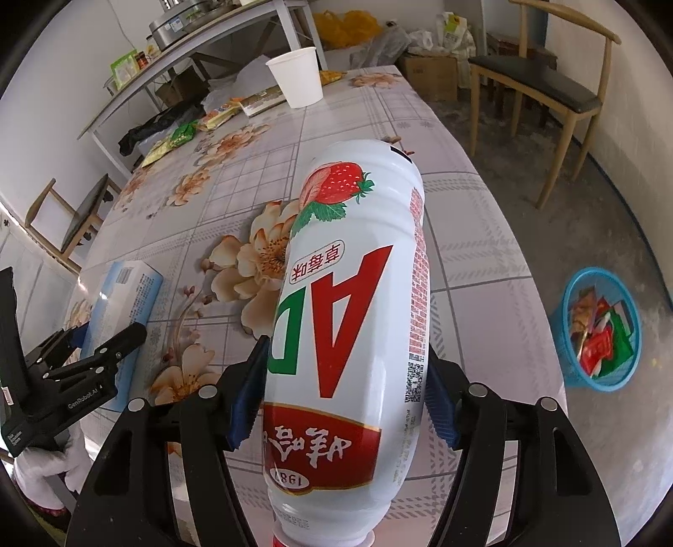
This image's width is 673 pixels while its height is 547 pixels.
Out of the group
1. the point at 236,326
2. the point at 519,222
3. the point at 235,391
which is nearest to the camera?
the point at 235,391

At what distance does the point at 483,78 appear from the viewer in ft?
3.43

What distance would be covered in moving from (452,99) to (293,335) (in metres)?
1.53

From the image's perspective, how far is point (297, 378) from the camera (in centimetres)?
7.6

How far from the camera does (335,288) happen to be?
0.09 metres

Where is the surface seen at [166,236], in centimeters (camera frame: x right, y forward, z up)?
(-19.2, 22.6, 4.0)

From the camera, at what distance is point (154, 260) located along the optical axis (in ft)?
0.69

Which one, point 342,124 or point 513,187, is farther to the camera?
point 513,187

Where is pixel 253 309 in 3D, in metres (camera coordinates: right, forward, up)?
(-0.057, 0.153, -0.022)

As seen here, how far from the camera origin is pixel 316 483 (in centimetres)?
6.0

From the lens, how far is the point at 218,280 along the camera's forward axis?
0.571 ft

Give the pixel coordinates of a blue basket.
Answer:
(567, 357)

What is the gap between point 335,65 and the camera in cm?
110.7

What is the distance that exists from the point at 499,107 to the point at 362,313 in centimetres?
139.1

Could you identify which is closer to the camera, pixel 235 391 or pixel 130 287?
pixel 235 391

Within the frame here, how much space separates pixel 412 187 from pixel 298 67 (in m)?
0.28

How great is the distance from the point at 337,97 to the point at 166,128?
113.5 cm

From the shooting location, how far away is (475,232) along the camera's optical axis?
14.5 cm

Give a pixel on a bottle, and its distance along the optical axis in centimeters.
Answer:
(348,303), 8.3 centimeters
